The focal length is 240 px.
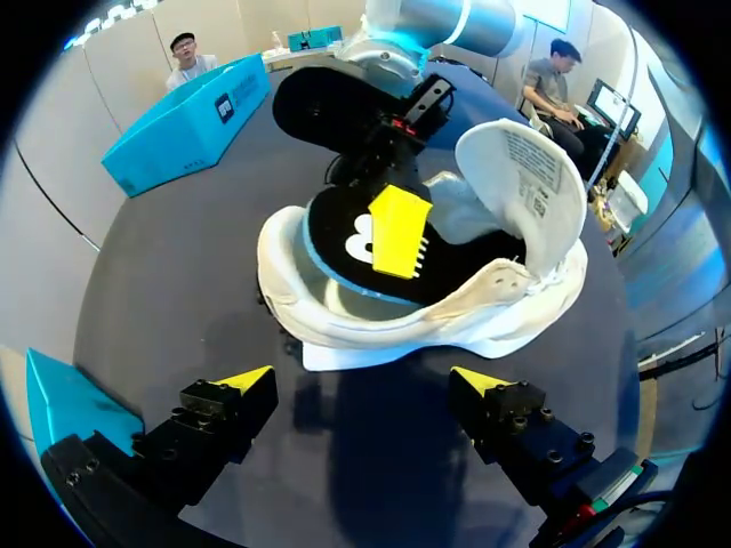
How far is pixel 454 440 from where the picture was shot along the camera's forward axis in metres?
0.156

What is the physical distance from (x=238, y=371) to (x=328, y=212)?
169mm

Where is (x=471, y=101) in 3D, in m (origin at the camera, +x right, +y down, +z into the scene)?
(0.252, -0.419, 0.410)

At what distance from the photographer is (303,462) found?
0.152 metres

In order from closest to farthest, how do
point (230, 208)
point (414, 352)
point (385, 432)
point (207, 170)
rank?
point (385, 432), point (414, 352), point (230, 208), point (207, 170)

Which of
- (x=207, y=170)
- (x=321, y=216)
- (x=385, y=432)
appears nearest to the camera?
(x=321, y=216)

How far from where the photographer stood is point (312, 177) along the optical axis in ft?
0.952

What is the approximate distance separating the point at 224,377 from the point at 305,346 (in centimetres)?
9.0

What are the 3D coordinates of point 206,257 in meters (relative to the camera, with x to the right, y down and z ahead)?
(-0.189, -0.027, 0.245)

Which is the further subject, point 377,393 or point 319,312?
point 377,393

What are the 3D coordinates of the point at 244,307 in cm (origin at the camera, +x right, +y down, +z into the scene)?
(-11.6, 2.7, 21.6)

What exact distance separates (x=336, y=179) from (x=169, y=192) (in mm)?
373

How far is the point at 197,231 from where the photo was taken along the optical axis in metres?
0.266

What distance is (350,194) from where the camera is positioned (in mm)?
123

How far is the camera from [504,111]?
0.394 m

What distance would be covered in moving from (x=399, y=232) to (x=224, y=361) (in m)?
0.196

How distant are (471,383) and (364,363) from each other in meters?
0.106

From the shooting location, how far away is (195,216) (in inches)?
10.99

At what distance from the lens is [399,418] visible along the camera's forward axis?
16.8 centimetres

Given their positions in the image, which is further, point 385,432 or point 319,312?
point 385,432

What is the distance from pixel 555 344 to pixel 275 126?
54.6cm

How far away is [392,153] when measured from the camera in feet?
0.409

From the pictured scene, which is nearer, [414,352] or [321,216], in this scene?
[321,216]
